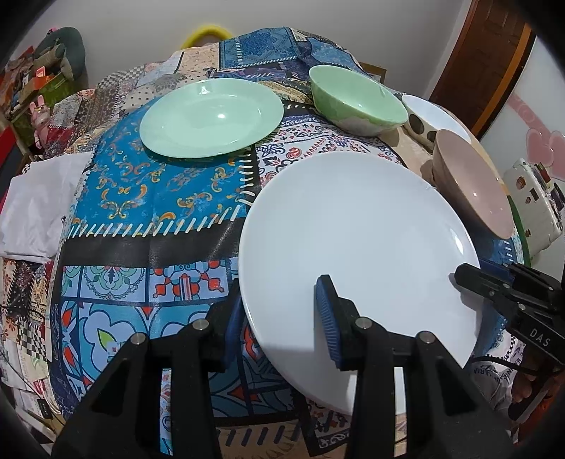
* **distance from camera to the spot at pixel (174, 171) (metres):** 0.190
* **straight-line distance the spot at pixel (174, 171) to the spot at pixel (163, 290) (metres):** 0.116
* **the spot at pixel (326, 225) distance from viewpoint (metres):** 0.147
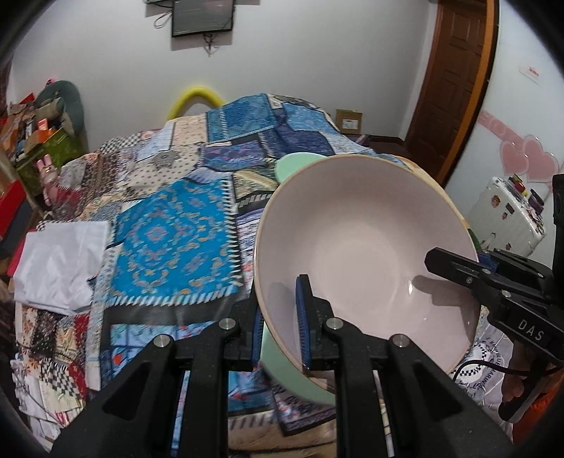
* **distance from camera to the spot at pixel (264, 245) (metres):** 0.112
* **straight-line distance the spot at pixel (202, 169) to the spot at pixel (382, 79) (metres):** 1.980
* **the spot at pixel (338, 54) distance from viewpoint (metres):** 1.262
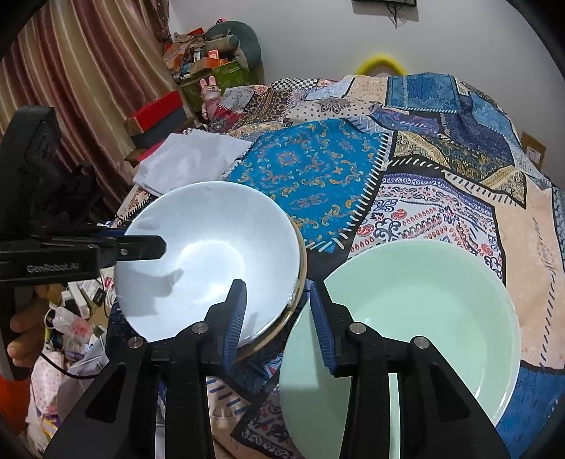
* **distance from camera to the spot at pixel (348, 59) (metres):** 1.044
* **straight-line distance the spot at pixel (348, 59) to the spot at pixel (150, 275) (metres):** 1.603
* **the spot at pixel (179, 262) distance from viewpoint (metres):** 0.169
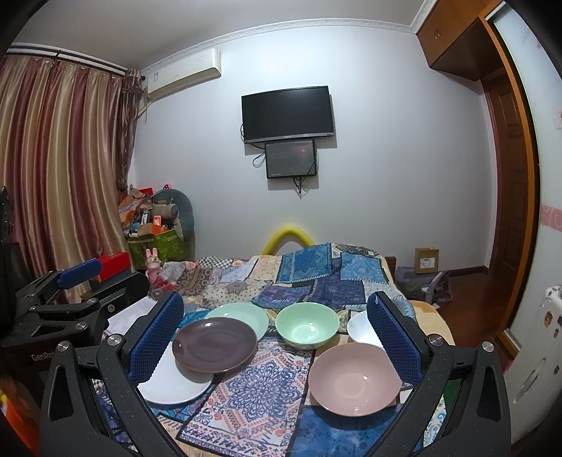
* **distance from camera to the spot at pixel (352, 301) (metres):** 0.651
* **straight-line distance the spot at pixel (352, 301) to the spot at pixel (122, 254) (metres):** 1.222
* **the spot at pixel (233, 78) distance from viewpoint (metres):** 1.582
